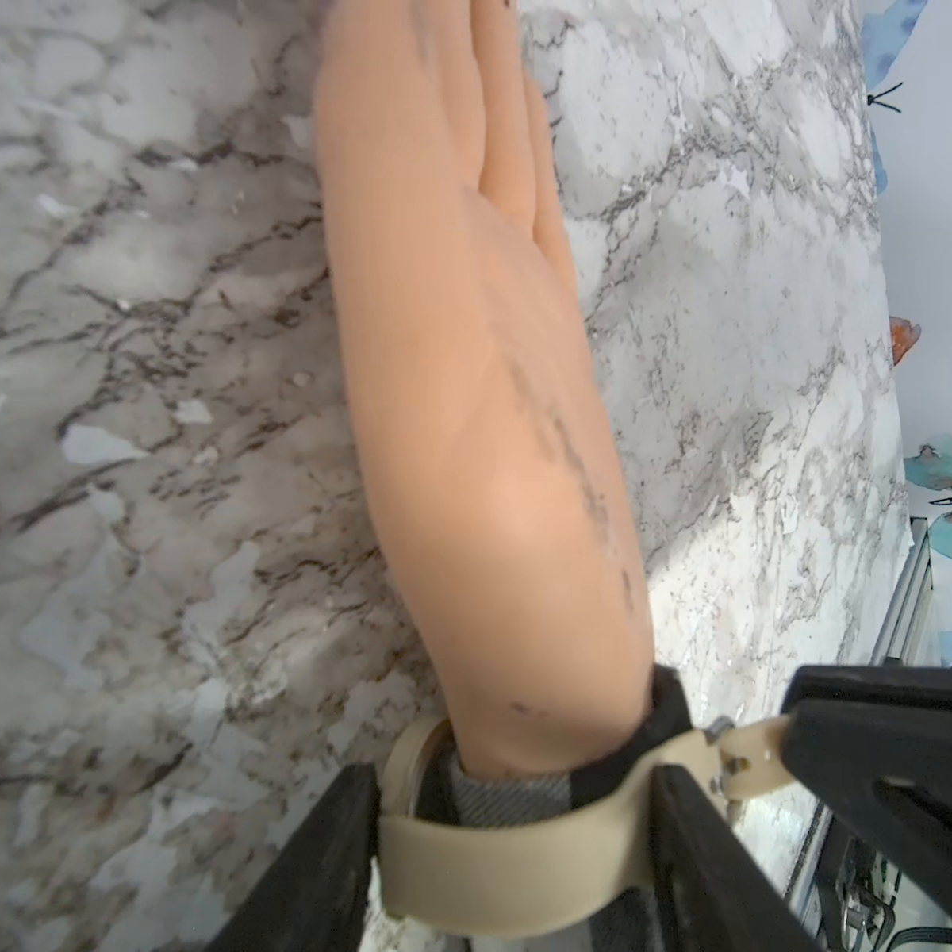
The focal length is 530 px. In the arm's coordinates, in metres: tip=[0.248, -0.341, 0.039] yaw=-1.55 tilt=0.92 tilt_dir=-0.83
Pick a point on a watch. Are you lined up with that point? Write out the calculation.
Watch: pixel (501, 858)
Going straight down, the gripper lands at: (502, 787)
Error right in the image ≈ -0.016 m
Error up in the image ≈ 0.002 m
Image right, in the arm's axes = (cos(yaw), sin(yaw)) = (cos(-1.55), sin(-1.55)) = (0.021, -1.000)
Image up, in the arm's axes = (-sin(yaw), cos(yaw)) = (1.000, 0.021)
Move = error right × image right + error up × image up = -0.016 × (0.021, -1.000) + 0.002 × (1.000, 0.021) = (0.002, 0.016) m
New position = tip + move = (0.248, -0.341) + (0.002, 0.016) = (0.250, -0.325) m
Distance to move = √(0.002² + 0.016²) = 0.016 m
Lined up (within 0.02 m)? 0.016 < 0.02, so yes
